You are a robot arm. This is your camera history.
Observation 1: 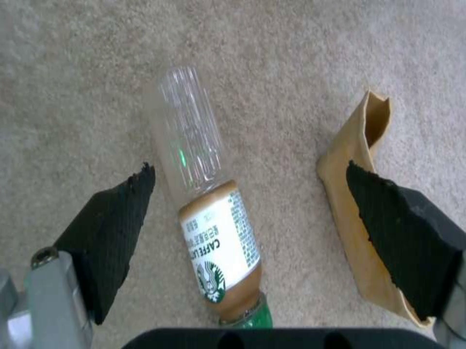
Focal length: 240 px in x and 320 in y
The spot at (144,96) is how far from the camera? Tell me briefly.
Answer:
21.0 cm.
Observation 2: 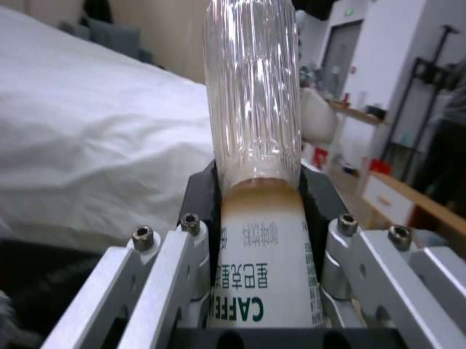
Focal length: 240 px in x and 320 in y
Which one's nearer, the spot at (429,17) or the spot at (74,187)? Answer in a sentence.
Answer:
The spot at (74,187) is nearer the lens.
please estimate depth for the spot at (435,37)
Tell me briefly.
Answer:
350.9 cm or so.
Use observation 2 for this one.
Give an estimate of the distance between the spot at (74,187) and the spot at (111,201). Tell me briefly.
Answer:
Around 7.0 cm, point to point.
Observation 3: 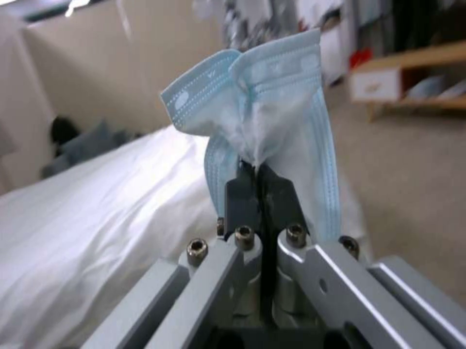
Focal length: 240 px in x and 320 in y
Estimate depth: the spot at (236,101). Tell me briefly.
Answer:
13.9 cm from the camera.
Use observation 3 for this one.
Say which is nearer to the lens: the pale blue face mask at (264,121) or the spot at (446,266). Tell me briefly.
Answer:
Closer: the pale blue face mask at (264,121)
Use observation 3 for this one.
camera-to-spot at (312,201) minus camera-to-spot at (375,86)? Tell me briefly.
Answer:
Around -183.3 cm, I think.
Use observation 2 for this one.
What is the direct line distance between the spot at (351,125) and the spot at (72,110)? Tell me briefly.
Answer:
430.5 cm
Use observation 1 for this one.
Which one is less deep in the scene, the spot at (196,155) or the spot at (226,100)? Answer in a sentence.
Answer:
The spot at (196,155) is closer to the camera.
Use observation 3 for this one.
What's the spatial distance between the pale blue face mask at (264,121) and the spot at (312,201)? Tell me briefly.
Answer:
roughly 4.8 cm
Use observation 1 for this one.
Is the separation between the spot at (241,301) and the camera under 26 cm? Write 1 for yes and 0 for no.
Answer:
1
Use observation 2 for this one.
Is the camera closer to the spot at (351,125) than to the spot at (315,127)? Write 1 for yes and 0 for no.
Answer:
0
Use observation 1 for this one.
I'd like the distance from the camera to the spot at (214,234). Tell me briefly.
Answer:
Roughly 16.7 cm.
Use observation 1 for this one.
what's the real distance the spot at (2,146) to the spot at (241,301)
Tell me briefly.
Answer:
Close to 18.4 cm.
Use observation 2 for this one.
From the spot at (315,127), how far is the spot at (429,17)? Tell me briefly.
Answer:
225.2 cm
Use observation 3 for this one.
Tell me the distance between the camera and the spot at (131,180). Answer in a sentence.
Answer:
The camera is 74.8 cm from the spot at (131,180).
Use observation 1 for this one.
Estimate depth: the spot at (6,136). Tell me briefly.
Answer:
Somewhere near 16.5 cm.
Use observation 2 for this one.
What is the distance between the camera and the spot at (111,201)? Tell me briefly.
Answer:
44.7 cm, roughly.
